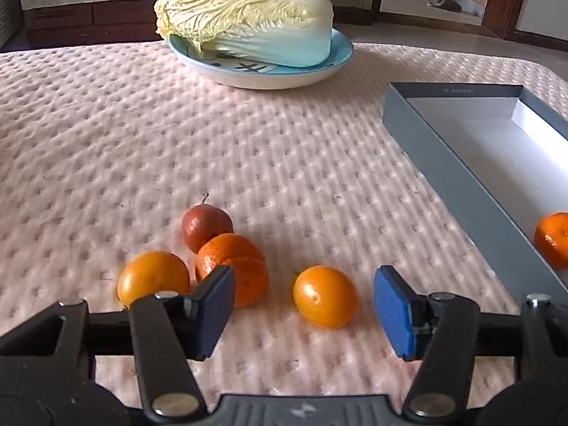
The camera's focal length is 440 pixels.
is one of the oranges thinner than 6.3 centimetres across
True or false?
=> true
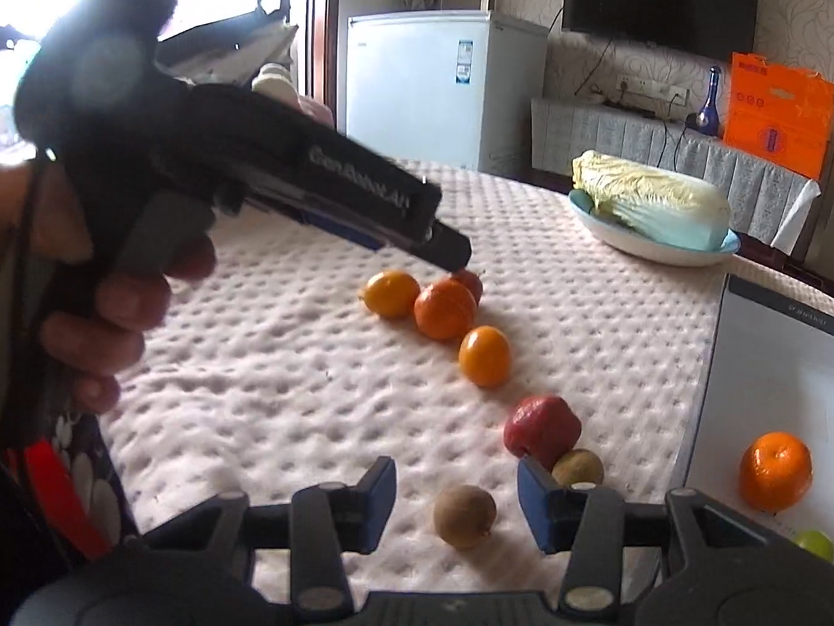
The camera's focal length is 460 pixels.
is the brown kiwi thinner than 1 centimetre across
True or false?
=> false
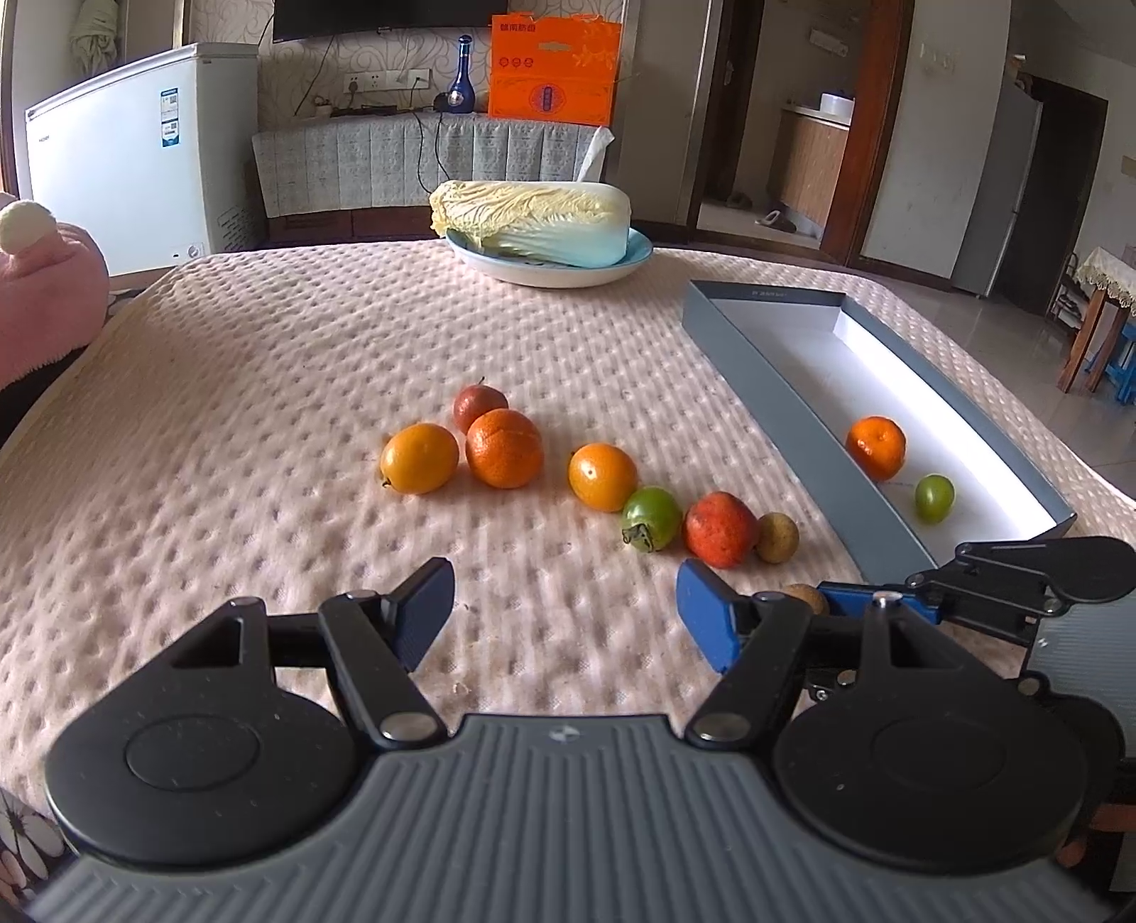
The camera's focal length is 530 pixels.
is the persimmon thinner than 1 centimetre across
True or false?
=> false
